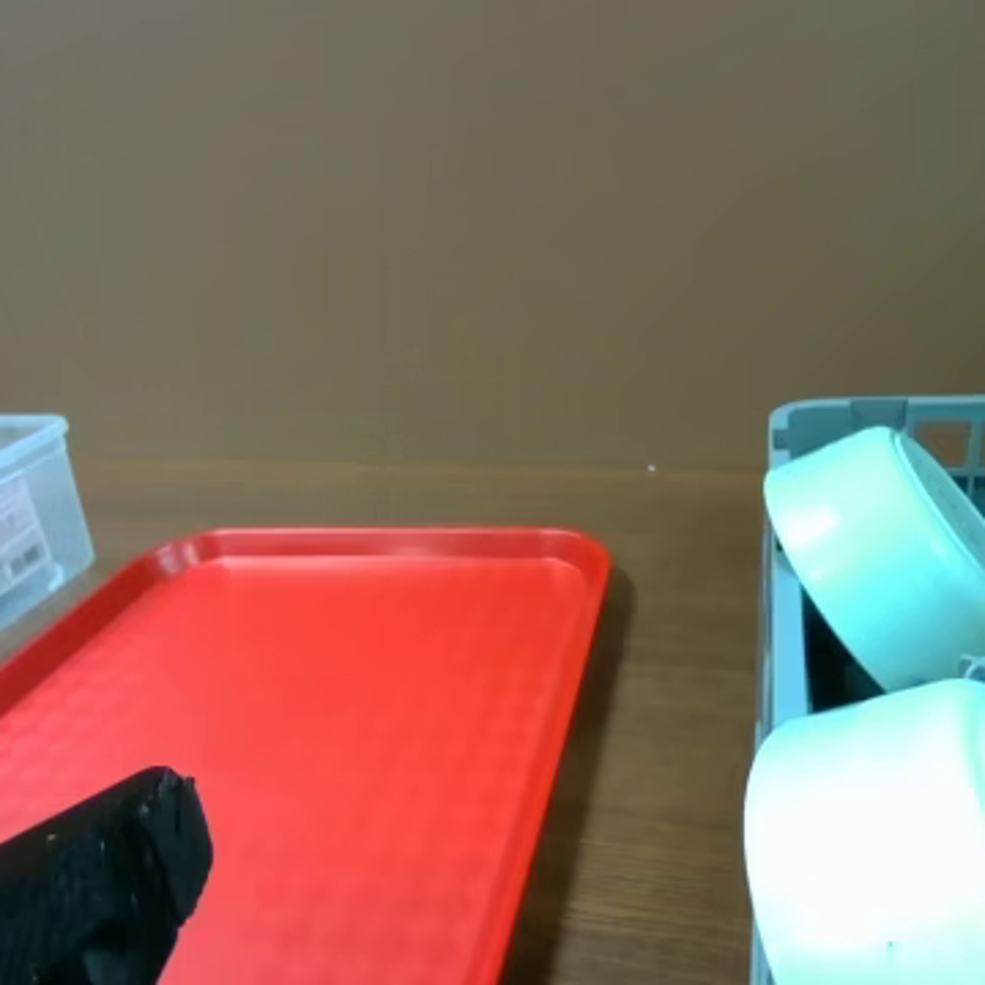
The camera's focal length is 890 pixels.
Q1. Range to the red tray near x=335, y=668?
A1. 445 mm

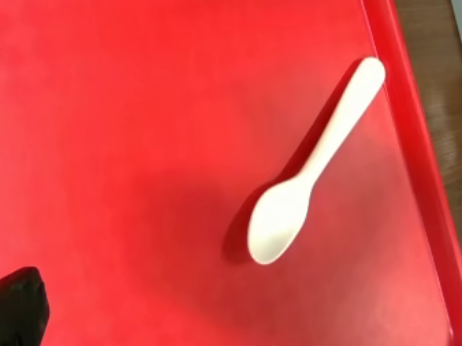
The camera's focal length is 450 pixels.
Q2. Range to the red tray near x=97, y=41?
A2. 234 mm

